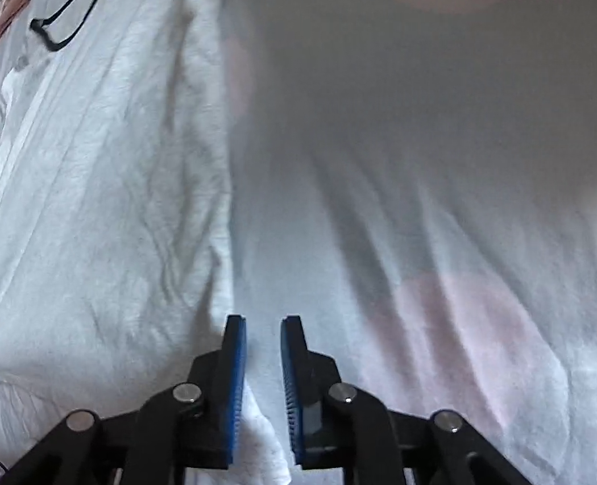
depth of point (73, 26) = 283 mm
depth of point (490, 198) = 109 mm
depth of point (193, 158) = 169 mm
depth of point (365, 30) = 132 mm
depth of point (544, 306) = 97 mm
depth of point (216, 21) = 173 mm
